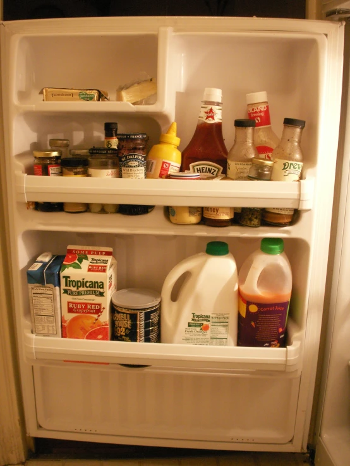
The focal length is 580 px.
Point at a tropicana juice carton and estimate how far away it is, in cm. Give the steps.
Location: (87, 292)
Edges: (84, 337), (90, 246)
Size in the image = sqrt((90 - 84)^2 + (337 - 246)^2) = 91 px
Physical size ≈ 18.6 cm
Depth = focal length * physical size / size in the image = 580 * 18.6 / 91 = 118.5 cm
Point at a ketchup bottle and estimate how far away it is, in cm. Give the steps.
Location: (207, 139)
Edges: (203, 178), (213, 87)
Size in the image = sqrt((213 - 203)^2 + (178 - 87)^2) = 92 px
Physical size ≈ 18.6 cm
Depth = focal length * physical size / size in the image = 580 * 18.6 / 92 = 117.3 cm
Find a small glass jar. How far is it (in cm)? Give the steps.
Location: (132, 166)
Edges: (131, 133), (134, 214)
Size in the image = sqrt((134 - 131)^2 + (214 - 133)^2) = 81 px
Physical size ≈ 15.9 cm
Depth = focal length * physical size / size in the image = 580 * 15.9 / 81 = 113.9 cm
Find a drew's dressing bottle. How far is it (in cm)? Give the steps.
Location: (286, 167)
Edges: (276, 224), (294, 118)
Size in the image = sqrt((294 - 276)^2 + (224 - 118)^2) = 108 px
Physical size ≈ 21.1 cm
Depth = focal length * physical size / size in the image = 580 * 21.1 / 108 = 113.3 cm
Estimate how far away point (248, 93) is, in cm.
121.0
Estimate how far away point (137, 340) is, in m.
1.203
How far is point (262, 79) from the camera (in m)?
1.214
